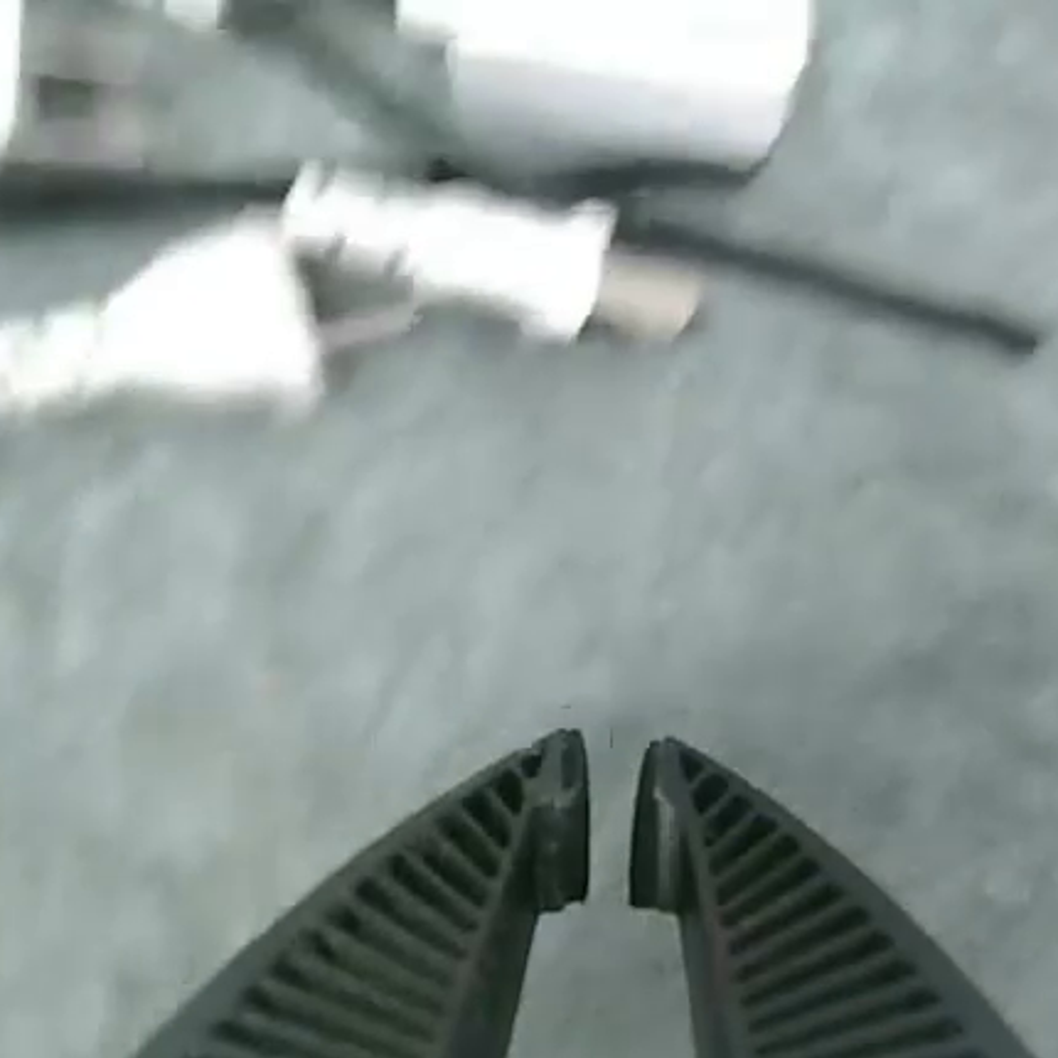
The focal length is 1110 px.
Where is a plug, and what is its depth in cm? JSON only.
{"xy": [456, 244], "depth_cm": 15.0}
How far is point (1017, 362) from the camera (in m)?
0.182
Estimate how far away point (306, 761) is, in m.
0.145
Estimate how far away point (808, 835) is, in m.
0.108
